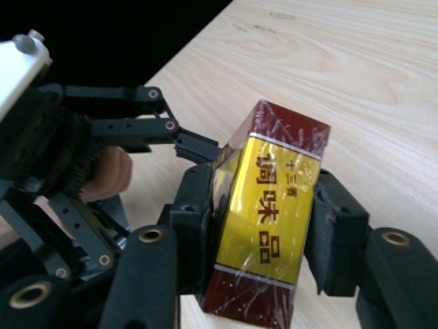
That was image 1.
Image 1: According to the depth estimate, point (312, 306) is 17 centimetres from the camera.
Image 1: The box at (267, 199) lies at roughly 8 centimetres from the camera.
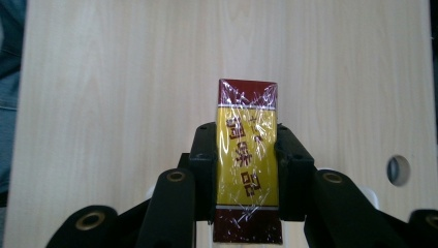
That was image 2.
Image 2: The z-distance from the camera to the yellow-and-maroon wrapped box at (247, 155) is 8 centimetres.
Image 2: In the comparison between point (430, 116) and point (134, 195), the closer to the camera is point (134, 195).
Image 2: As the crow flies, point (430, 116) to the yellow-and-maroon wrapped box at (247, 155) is 45 centimetres.
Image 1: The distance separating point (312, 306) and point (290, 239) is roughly 11 centimetres.
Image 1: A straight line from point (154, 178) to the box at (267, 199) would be 26 centimetres long.
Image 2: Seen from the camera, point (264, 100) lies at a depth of 9 centimetres.
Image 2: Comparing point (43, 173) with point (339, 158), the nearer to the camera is point (43, 173).
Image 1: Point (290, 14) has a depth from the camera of 35 centimetres.
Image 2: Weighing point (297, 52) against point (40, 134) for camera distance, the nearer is point (40, 134).
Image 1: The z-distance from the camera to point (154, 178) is 33 centimetres.
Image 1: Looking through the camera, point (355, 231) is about 7 centimetres away.
